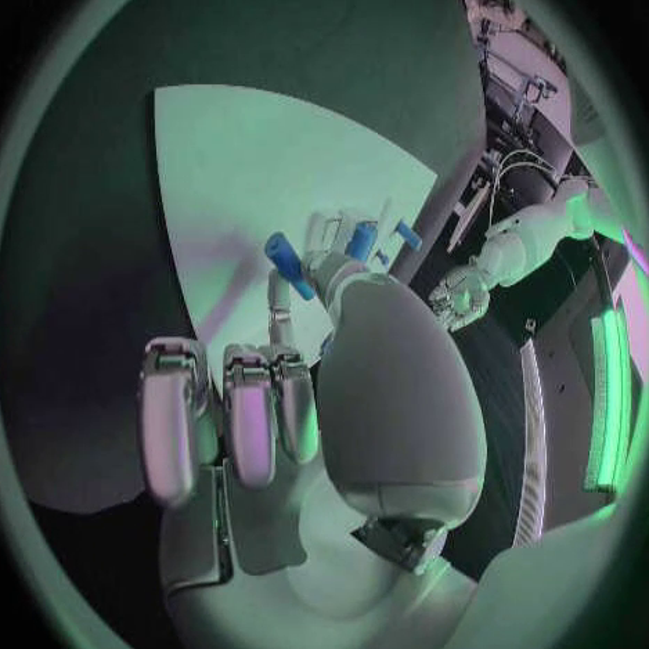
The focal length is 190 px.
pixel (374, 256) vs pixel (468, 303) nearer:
Pixel (374, 256)
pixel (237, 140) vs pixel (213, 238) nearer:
Pixel (237, 140)
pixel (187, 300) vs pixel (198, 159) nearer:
Pixel (198, 159)
